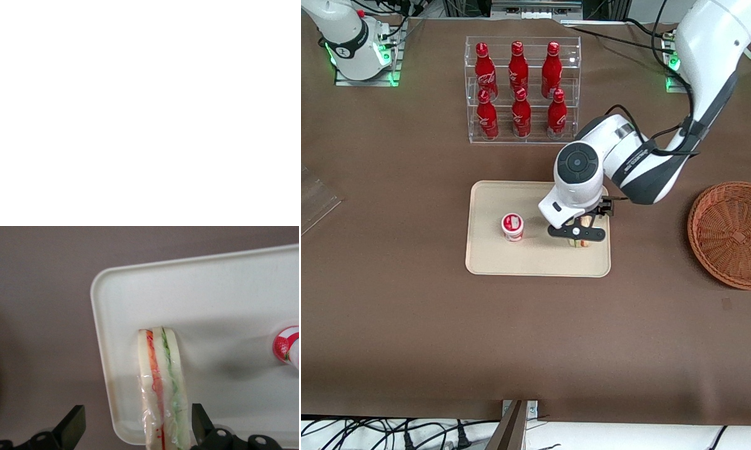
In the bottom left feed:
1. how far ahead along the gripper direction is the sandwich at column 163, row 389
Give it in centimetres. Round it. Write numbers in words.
two centimetres
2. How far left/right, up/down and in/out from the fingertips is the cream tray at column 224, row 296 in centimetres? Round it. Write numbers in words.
right: ten centimetres; up: ten centimetres; forward: eight centimetres
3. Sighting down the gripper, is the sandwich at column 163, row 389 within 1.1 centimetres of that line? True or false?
false
